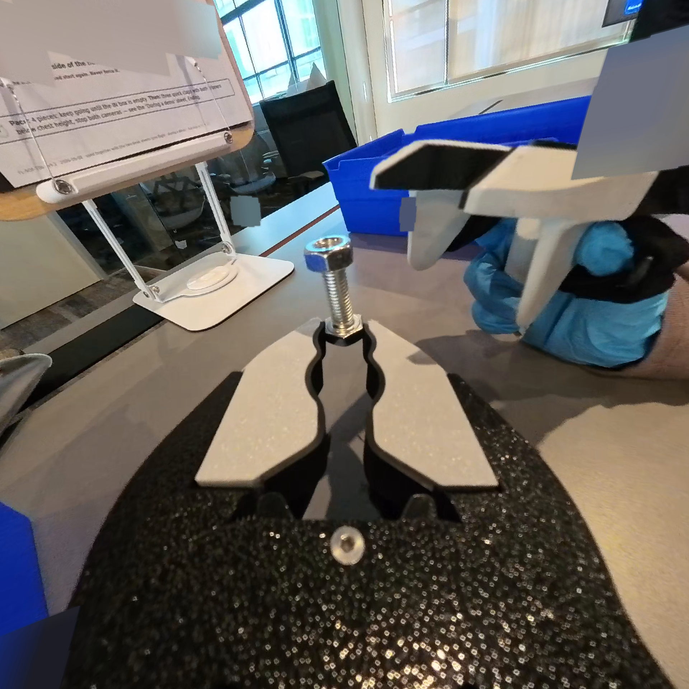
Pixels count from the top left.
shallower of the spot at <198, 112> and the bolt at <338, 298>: The bolt at <338, 298>
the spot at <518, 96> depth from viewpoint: 133.9 cm
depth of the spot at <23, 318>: 273.0 cm
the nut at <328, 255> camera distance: 9.8 cm
